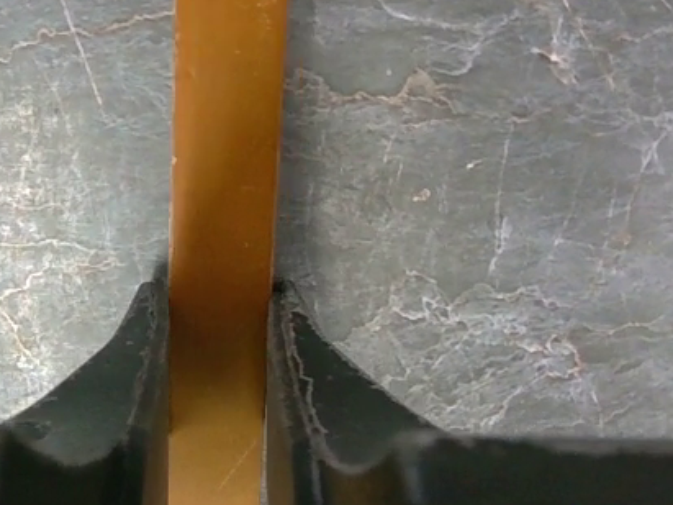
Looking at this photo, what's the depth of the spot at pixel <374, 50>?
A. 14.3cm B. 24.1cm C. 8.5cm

A. 14.3cm

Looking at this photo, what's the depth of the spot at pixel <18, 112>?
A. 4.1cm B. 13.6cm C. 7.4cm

B. 13.6cm

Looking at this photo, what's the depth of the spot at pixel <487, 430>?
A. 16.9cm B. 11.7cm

A. 16.9cm

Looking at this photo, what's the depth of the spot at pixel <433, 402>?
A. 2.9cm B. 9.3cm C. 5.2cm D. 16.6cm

D. 16.6cm

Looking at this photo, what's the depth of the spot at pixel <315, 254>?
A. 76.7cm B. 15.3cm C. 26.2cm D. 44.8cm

B. 15.3cm

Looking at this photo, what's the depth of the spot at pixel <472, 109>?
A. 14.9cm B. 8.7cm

A. 14.9cm

